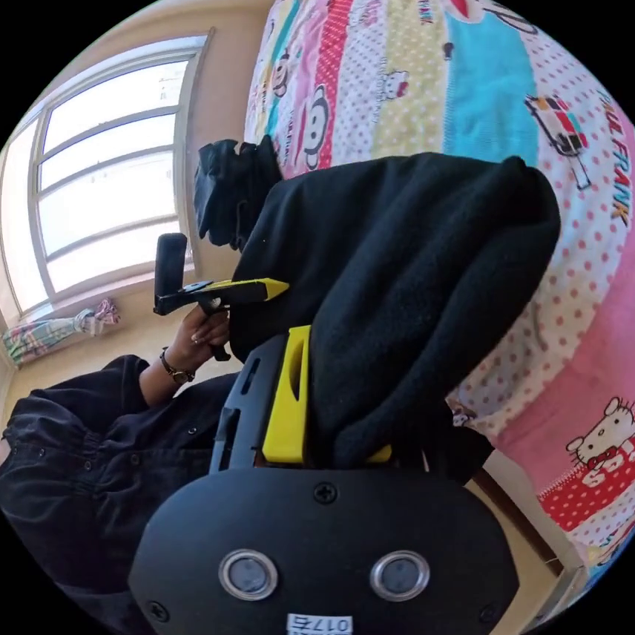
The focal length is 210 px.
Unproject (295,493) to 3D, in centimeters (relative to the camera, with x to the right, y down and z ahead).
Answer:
(-0.6, 4.4, 4.1)

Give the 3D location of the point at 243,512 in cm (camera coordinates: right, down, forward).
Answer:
(-1.9, 4.8, 3.6)

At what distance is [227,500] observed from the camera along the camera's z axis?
3.8 centimetres

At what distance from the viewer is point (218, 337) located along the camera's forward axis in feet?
0.907

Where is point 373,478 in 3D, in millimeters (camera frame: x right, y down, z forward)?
(15, 42, 44)

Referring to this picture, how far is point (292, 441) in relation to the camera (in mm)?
60

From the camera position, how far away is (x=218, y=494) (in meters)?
0.039

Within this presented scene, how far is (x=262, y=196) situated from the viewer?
0.488m

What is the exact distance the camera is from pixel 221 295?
22.5 centimetres

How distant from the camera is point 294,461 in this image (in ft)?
0.181

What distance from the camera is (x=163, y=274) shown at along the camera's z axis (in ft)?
0.733

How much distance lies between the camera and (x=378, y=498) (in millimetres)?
38
